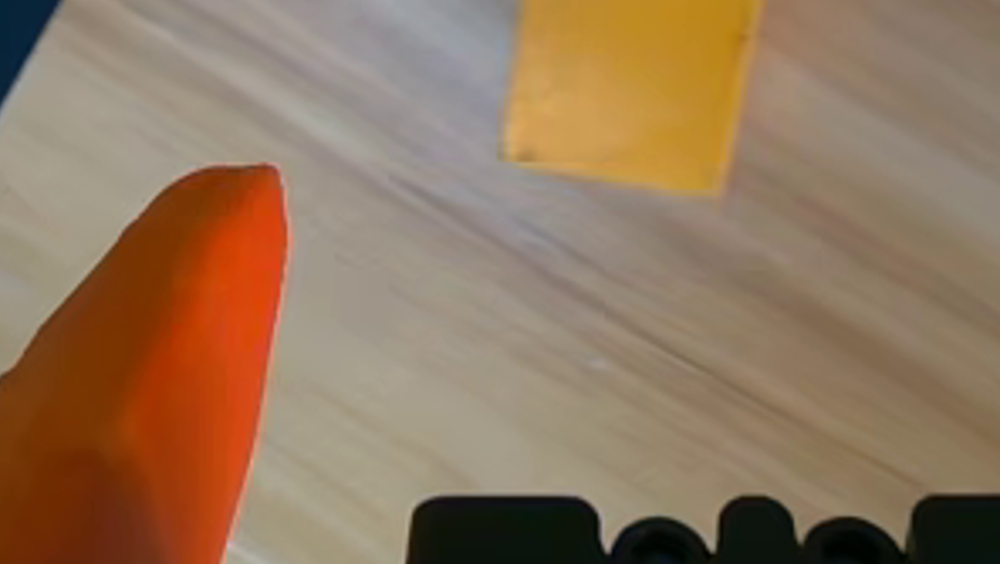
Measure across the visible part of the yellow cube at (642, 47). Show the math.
Actual size ≈ 3.8 cm
Endpoints: (518, 27), (748, 65)
Apparent size = √((748 − 518)² + (65 − 27)²) = 233 px
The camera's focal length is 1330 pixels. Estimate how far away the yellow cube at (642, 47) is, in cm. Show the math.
Depth = focal length × actual size ÷ apparent size = 1330 × 3.8 ÷ 233 = 21.7 cm
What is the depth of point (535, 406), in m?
0.28
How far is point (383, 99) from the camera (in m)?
0.26
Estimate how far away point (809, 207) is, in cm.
26.8
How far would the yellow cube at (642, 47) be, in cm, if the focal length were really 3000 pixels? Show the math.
Depth = focal length × actual size ÷ apparent size = 3000 × 3.8 ÷ 233 = 48.9 cm
